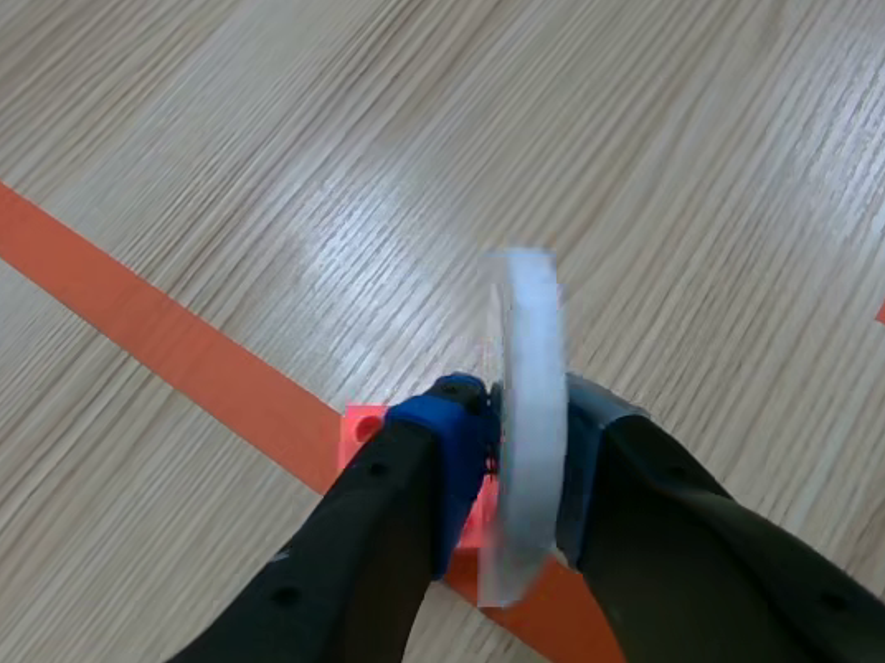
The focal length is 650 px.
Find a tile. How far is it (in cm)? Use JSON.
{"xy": [525, 414], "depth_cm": 11.8}
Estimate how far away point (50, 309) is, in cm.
20.8
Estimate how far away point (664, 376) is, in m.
0.172
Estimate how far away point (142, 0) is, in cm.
24.8
